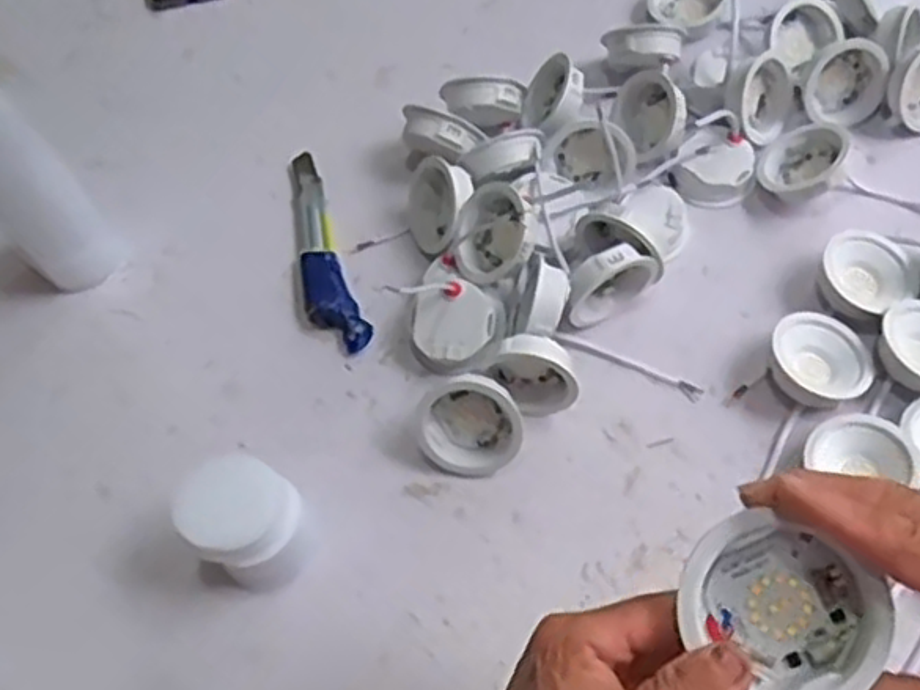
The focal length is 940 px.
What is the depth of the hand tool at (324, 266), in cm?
74.3
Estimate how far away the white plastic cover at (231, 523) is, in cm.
59.8
